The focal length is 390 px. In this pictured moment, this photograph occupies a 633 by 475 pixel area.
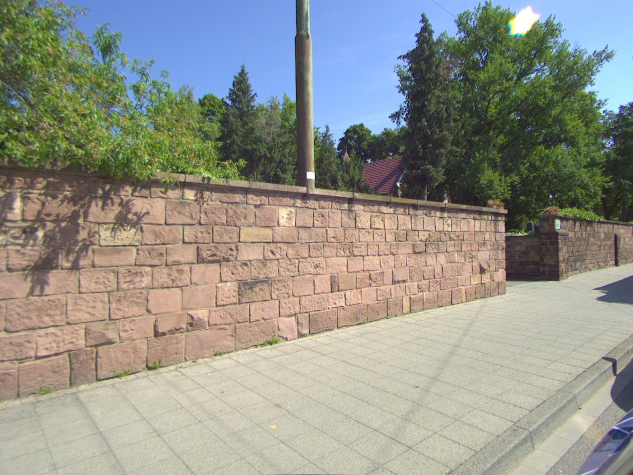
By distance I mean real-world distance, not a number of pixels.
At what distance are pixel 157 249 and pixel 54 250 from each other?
0.89 m

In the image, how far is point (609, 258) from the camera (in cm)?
1676

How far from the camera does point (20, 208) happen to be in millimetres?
3248

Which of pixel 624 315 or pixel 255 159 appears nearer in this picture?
pixel 624 315

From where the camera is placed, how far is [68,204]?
346cm

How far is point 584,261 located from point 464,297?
9340mm

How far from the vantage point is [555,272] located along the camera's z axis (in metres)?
12.8

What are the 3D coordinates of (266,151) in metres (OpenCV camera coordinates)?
(-3.15, -5.17, 24.31)

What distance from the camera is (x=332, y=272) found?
5.68 metres

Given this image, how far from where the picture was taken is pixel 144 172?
12.7 ft

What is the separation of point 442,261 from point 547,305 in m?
2.28

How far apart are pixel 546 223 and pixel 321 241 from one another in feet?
34.3

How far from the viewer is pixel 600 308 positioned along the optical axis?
7.77 meters

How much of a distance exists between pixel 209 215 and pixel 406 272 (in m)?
3.74

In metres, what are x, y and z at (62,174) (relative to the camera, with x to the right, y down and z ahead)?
(-2.26, -0.54, 3.43)

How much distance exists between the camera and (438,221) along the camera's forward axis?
7499mm

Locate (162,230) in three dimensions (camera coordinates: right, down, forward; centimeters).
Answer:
(-159, -7, 403)

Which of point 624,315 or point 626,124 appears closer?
point 624,315

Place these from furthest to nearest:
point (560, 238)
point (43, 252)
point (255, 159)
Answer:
point (255, 159), point (560, 238), point (43, 252)

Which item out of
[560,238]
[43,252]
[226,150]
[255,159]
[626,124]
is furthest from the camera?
[626,124]

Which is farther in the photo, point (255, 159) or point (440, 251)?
point (255, 159)

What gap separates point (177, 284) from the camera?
13.6 ft

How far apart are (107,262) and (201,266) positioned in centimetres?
97
